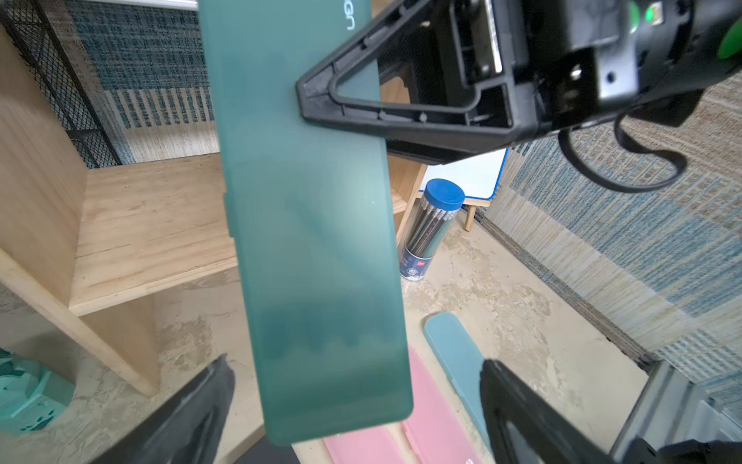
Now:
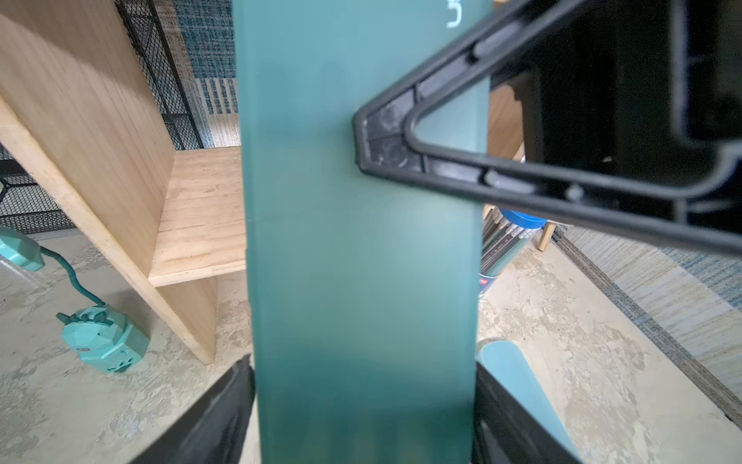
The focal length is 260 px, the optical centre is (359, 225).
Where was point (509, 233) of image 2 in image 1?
[435, 217]
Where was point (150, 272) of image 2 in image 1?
[70, 301]
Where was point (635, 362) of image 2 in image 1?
[544, 310]
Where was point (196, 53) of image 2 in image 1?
[102, 63]
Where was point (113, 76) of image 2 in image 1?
[0, 91]
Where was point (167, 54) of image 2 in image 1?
[65, 64]
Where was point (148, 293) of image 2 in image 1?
[71, 325]
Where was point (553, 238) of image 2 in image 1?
[476, 218]
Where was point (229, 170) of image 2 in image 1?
[155, 185]
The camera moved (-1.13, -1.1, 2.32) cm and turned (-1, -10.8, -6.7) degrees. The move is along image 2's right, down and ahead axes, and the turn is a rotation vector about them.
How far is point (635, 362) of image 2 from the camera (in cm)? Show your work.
Same point in image 1: (544, 310)
Lens distortion: small, but non-square pixels can throw off triangulation
Depth by eye ≈ 45.9 cm
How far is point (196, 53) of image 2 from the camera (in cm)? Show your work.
Same point in image 1: (102, 63)
Lens distortion: small, but non-square pixels can throw off triangulation
Depth by eye ≈ 41.8 cm
